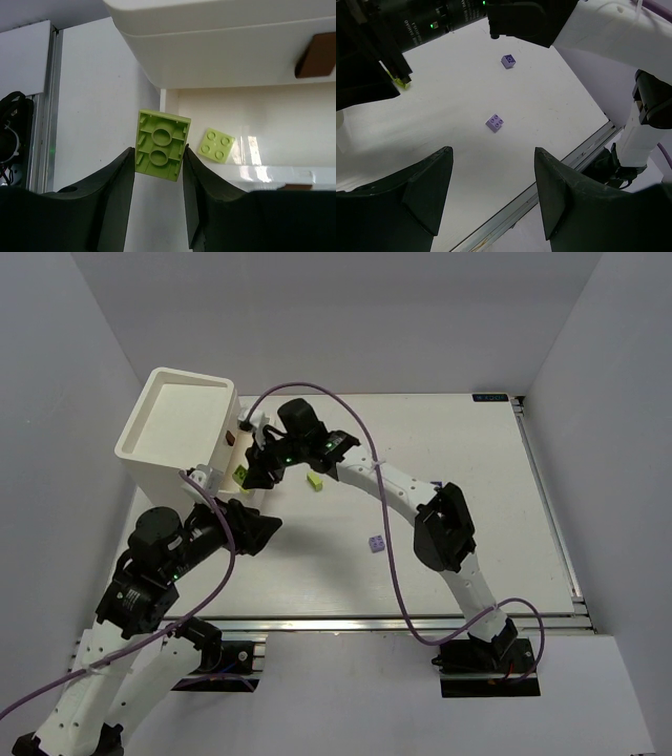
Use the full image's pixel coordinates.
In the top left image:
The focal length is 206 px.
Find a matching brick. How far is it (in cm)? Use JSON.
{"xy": [216, 146], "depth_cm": 22.2}
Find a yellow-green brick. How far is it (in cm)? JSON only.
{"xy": [162, 141], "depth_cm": 13.4}
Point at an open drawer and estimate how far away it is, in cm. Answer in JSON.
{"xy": [263, 174], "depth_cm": 16.5}
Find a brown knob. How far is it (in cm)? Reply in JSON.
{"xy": [314, 55], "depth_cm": 12.9}
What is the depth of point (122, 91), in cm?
39.0
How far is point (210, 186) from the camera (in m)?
0.078
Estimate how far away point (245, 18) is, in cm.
11.3
